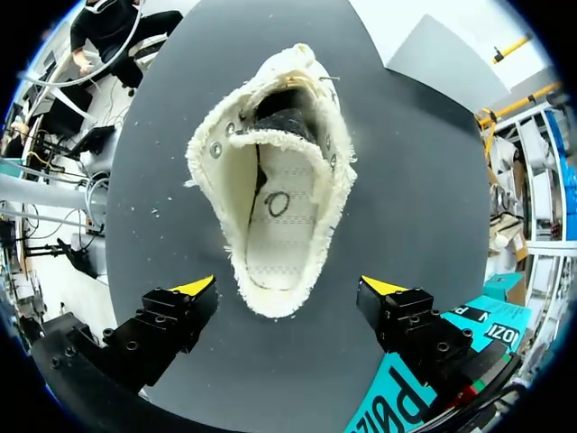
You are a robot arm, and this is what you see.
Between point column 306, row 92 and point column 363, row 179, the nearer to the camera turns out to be point column 306, row 92.
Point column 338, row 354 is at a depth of 18.8 cm.
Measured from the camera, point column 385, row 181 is 20.3 cm away.
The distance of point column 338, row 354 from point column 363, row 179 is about 21.9 cm.
